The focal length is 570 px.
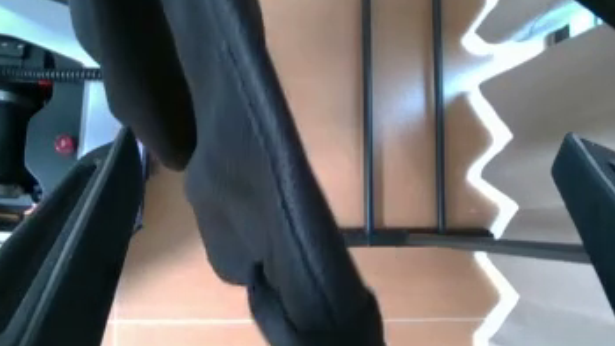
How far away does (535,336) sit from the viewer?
3.560ft

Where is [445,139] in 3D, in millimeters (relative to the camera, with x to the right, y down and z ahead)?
(306, -75, 1265)

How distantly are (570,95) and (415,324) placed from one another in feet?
1.855

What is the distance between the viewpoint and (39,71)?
0.892 metres

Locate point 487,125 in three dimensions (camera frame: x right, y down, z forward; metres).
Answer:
(0.406, -0.108, 1.283)

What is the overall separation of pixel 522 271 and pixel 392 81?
19.05 inches

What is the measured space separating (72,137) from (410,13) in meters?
0.776

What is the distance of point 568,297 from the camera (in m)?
1.019

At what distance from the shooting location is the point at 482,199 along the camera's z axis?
127.0cm

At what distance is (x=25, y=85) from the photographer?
916 millimetres

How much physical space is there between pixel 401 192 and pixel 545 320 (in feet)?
1.263

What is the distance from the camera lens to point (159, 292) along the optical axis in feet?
3.746

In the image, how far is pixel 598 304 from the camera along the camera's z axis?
936 millimetres

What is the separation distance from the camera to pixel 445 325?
123.7 cm

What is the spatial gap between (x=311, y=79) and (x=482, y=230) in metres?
0.506

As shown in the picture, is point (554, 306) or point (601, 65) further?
point (554, 306)

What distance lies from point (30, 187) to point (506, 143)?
95.6cm

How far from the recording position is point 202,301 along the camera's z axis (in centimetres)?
115.5

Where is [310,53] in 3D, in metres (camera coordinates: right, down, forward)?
(0.004, -0.260, 1.235)
